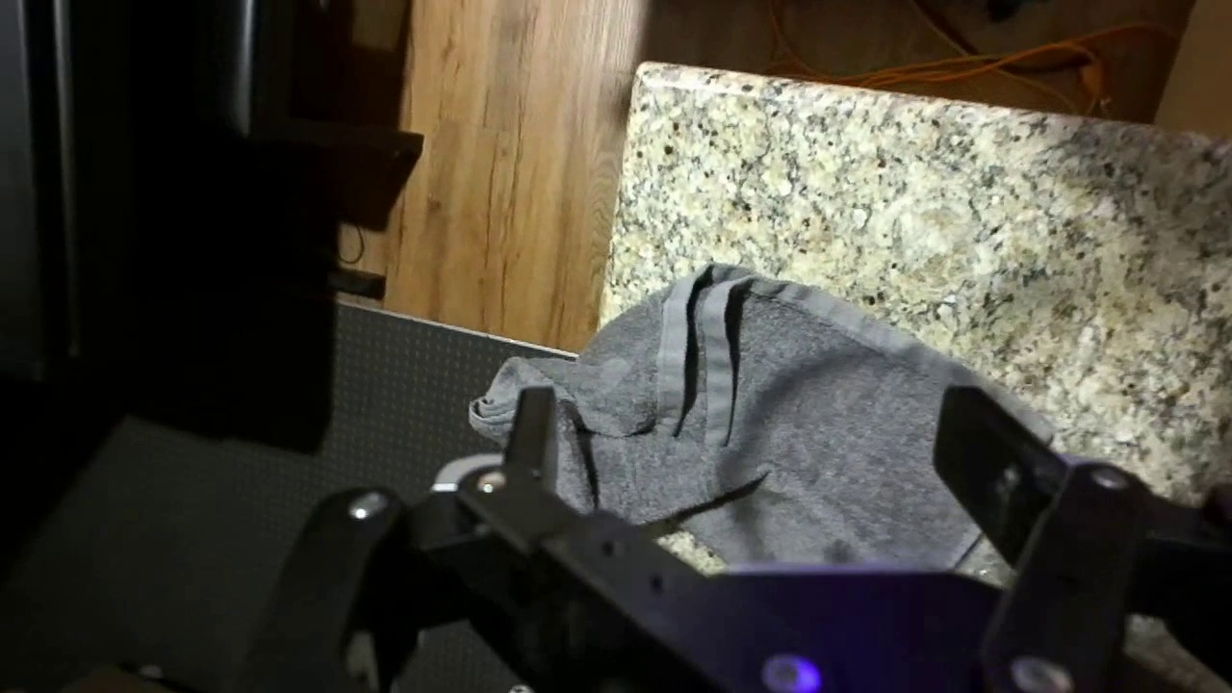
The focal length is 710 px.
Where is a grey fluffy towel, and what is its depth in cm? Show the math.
Position in the image: (742, 386)
Edge pixels: (716, 550), (807, 287)
Size in the image = sqrt((807 - 716)**2 + (550 - 287)**2) = 278 px
Real size ~ 20.7 cm
Depth = focal length * real size / size in the image = 710 * 20.7 / 278 = 52.9 cm
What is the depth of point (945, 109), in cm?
46.5
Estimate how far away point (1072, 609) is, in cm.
8.0
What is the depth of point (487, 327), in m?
1.541
